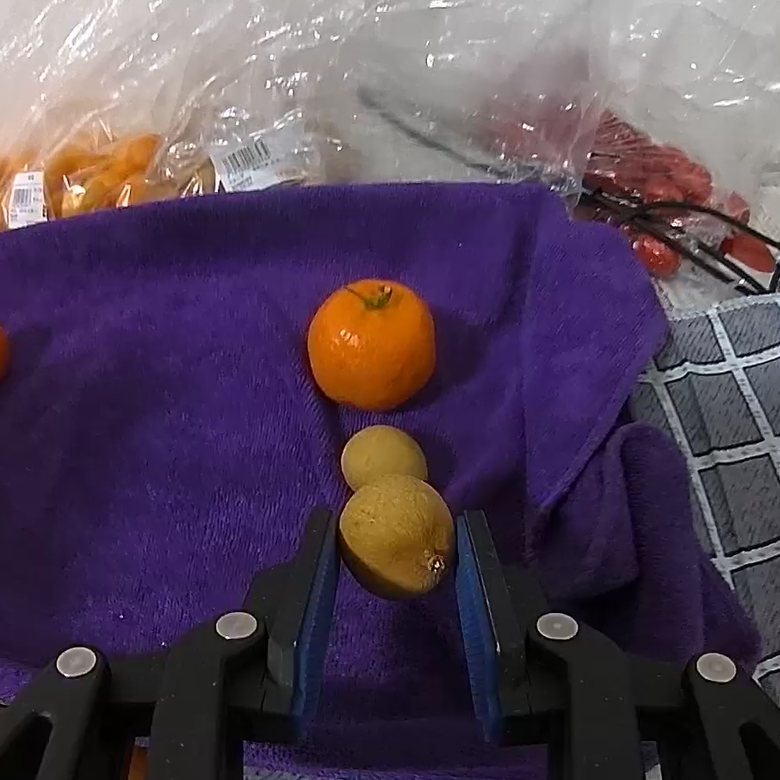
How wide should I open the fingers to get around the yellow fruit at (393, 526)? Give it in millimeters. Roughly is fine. I'd put it at 24 millimeters.
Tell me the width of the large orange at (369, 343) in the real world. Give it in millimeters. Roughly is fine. Around 41 millimeters across.
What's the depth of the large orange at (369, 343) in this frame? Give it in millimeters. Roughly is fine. Approximately 160 millimeters.
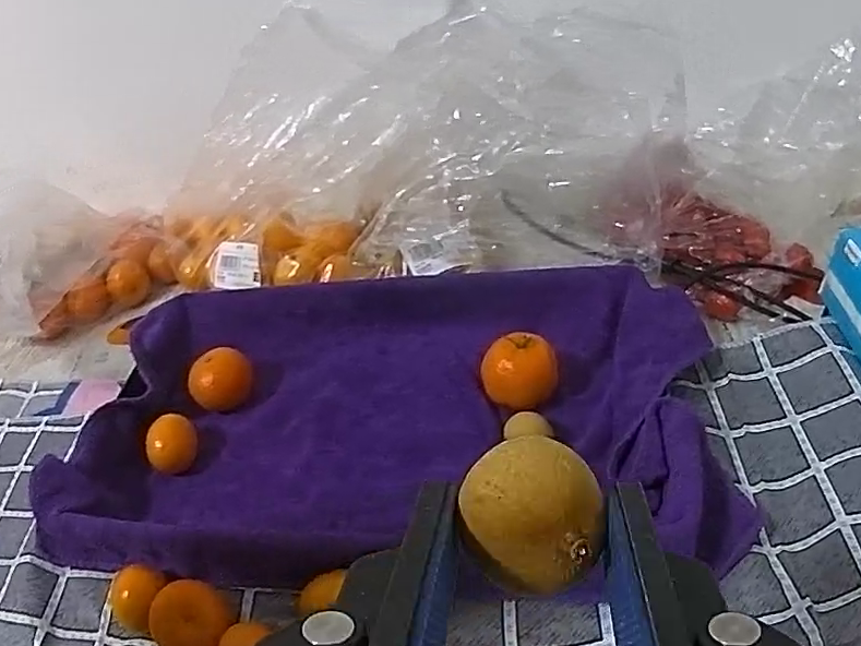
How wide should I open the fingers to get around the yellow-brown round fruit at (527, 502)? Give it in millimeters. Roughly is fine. I'd put it at 25 millimeters.
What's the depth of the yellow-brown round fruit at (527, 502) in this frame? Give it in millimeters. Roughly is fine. Approximately 108 millimeters.
